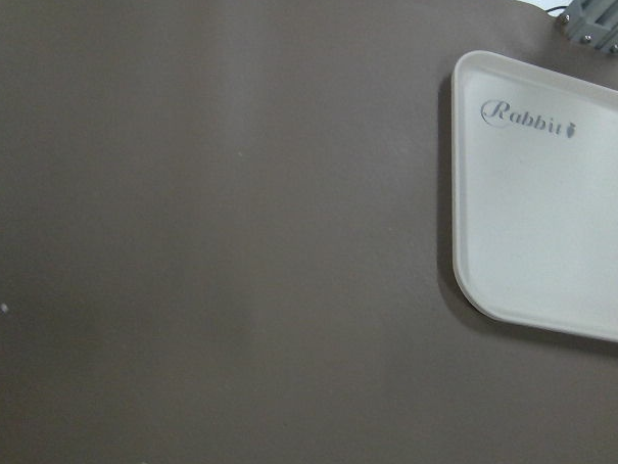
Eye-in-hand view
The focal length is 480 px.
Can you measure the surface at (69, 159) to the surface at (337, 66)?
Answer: 19.8 centimeters
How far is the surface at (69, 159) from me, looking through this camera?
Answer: 28.5 centimeters
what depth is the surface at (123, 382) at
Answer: 24.5 centimeters
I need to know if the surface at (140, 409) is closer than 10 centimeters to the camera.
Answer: no
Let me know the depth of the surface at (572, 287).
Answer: 32.9 centimeters
